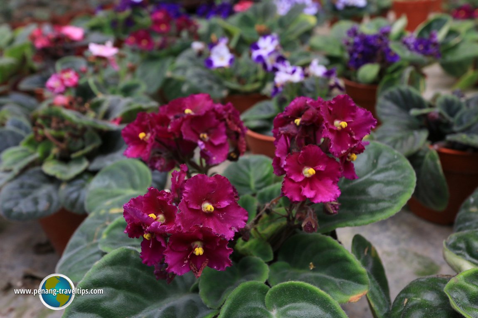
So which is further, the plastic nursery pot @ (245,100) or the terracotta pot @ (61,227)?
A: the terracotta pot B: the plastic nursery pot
B
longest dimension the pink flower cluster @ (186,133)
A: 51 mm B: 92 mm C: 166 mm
B
